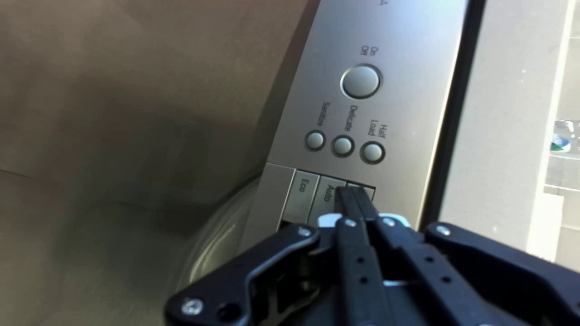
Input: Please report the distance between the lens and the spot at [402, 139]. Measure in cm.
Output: 18.2 cm
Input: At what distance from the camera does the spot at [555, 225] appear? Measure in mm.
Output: 525 mm
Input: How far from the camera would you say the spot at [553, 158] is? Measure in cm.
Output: 56.5 cm
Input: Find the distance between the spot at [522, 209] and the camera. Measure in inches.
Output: 6.1 in
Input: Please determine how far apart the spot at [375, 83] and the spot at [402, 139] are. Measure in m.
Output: 0.037 m
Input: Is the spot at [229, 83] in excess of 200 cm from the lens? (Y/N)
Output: N
